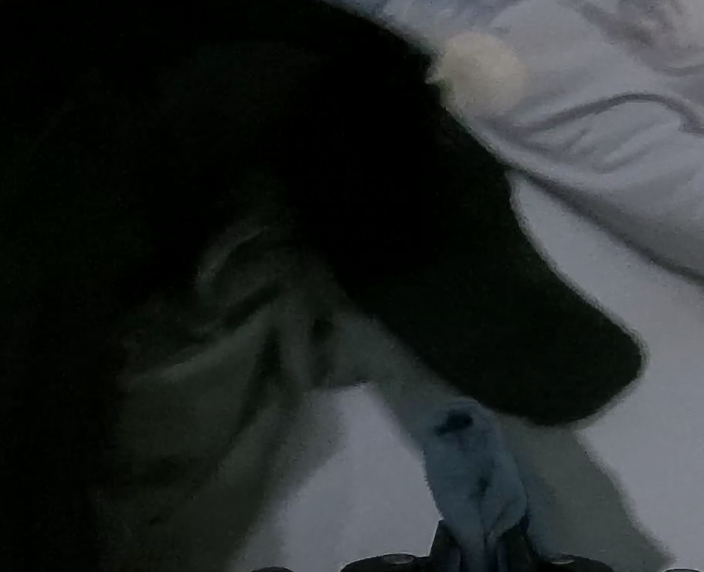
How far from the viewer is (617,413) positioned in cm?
32.6

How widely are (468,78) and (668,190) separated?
0.218 m

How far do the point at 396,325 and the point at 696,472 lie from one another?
26.0 cm

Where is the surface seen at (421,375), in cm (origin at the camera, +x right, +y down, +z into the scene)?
(3.0, 3.9, 24.7)

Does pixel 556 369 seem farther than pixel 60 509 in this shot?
Yes

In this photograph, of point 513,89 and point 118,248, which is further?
point 513,89

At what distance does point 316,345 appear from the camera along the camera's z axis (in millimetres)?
226

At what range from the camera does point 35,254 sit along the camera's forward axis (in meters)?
0.122

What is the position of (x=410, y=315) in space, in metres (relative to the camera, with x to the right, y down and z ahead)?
(0.025, 0.013, 0.245)

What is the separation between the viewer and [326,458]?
8.25 inches

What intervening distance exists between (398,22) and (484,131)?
0.117 metres

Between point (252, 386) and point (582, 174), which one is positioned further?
point (582, 174)

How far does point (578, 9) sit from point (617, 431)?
1.390 feet

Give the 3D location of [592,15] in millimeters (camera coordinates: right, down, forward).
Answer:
(240, -310, 544)

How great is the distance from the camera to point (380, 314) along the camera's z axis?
24.5 cm

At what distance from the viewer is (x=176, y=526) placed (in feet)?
0.504

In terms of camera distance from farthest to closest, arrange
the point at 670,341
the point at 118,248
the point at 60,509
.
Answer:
the point at 670,341, the point at 118,248, the point at 60,509

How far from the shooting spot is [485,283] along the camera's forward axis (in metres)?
0.255

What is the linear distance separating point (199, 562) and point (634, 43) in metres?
0.690

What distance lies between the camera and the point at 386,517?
20.3cm

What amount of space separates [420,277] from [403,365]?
0.039 m

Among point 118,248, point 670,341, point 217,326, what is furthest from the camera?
point 670,341

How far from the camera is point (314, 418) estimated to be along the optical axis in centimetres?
21.9
